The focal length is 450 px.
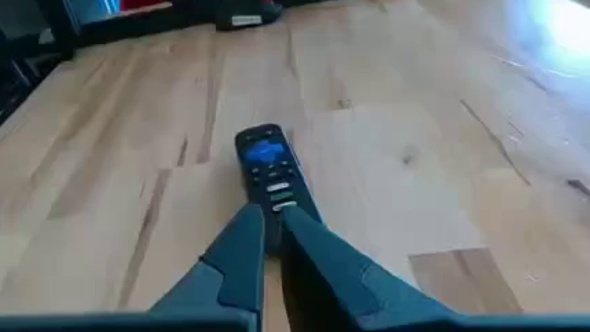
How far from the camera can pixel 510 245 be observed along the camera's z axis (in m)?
0.268

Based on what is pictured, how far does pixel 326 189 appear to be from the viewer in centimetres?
32.7

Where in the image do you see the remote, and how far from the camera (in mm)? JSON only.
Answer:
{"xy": [271, 174], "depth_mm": 317}

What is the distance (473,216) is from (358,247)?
0.241 feet

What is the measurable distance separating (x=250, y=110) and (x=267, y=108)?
16 mm

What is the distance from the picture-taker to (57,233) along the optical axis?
0.323m

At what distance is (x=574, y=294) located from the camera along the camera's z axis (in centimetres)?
23.9

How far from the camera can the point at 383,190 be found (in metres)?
0.319

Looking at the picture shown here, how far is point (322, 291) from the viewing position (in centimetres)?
6.9

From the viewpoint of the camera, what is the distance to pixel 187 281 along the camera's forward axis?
0.067m

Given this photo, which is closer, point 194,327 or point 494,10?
point 194,327

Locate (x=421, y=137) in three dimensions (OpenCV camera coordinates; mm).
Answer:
(98, -23, 365)

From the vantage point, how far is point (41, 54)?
696 mm

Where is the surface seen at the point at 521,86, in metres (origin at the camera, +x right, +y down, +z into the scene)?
(0.192, -0.069, 0.404)

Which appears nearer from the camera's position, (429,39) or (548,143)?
(548,143)

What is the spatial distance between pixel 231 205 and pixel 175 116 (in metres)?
0.170

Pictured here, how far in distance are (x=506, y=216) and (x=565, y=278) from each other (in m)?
0.049

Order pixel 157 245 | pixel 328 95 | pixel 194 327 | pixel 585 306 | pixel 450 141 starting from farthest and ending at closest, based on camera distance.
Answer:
pixel 328 95 > pixel 450 141 > pixel 157 245 > pixel 585 306 > pixel 194 327
